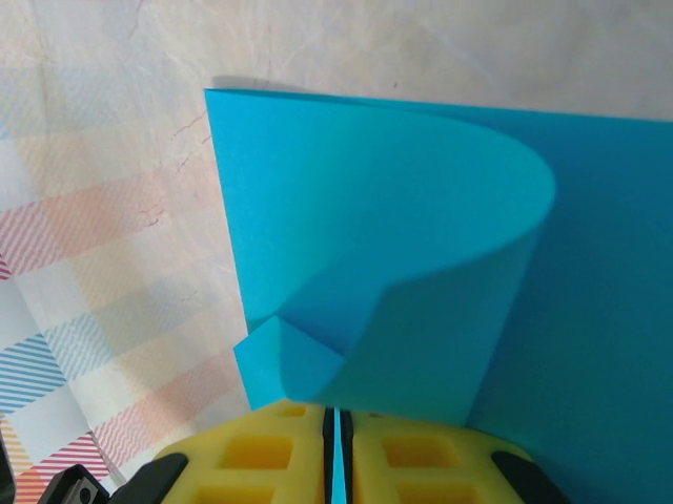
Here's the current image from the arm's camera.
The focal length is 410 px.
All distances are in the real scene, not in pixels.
From point column 455, row 86 to point column 342, row 335 it is 0.05 m.
Looking at point column 327, row 125 and point column 332, row 355, what sits nearer the lens is point column 327, row 125.
Of the two, point column 70, row 438 and point column 393, row 248, the farther is point column 70, row 438.
The scene depth at point column 342, row 335 is 0.08 m.
